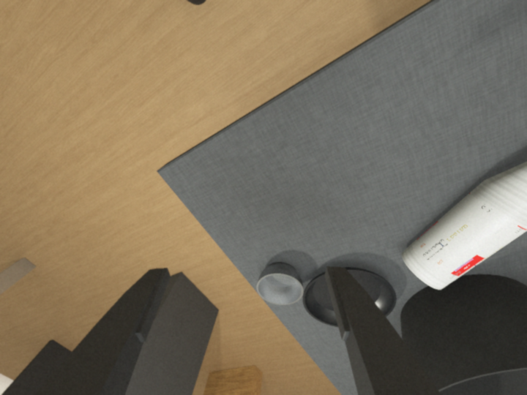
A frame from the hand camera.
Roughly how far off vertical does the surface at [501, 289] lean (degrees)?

15

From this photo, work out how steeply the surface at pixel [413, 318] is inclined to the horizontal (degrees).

76

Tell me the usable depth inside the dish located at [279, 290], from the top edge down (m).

0.02

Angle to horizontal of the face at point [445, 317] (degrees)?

77

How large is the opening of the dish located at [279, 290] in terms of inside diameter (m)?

0.05

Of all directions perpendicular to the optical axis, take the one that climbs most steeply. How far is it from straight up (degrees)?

59

